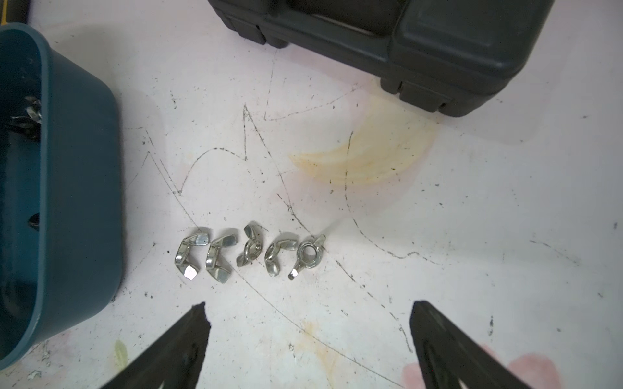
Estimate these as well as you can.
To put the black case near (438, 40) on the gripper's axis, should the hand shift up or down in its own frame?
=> up
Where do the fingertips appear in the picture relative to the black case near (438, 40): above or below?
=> below
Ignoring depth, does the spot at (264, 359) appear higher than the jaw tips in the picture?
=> no
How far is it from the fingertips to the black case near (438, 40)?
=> 14.8cm
